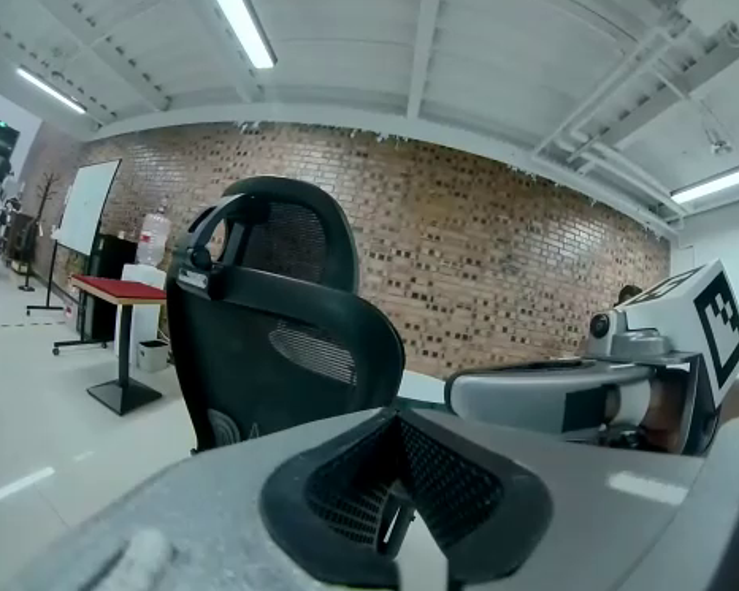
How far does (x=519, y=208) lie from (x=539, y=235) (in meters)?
0.299

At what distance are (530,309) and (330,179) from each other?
199.4cm

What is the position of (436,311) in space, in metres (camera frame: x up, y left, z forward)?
(-0.123, -0.520, 1.793)

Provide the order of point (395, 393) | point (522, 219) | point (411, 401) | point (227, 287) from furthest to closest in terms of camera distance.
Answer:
point (522, 219), point (411, 401), point (227, 287), point (395, 393)

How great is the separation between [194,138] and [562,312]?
4004 millimetres

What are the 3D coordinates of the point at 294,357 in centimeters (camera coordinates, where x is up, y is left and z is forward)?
(-7.5, 9.2, 28.2)

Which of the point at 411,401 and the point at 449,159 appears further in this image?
the point at 449,159

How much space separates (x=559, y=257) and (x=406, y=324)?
1.490 metres

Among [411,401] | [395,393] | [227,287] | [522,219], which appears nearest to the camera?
[395,393]

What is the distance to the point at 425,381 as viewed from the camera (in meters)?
1.653

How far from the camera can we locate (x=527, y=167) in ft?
5.700

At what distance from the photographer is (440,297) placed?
1.793m

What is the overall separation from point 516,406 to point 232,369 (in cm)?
40.3

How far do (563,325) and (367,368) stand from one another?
7.507ft

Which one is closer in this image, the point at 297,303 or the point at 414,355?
the point at 297,303

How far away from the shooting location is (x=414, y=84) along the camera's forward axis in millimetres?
1464

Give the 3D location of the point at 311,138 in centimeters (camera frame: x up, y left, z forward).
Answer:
(138.9, 53.3, 188.0)

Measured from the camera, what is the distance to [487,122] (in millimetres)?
1788

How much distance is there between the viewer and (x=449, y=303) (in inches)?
70.38

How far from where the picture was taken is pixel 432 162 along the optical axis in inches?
71.31

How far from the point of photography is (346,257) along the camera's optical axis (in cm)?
30.6

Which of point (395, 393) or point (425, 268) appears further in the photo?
point (425, 268)

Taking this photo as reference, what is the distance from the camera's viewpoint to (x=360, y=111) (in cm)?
185.0
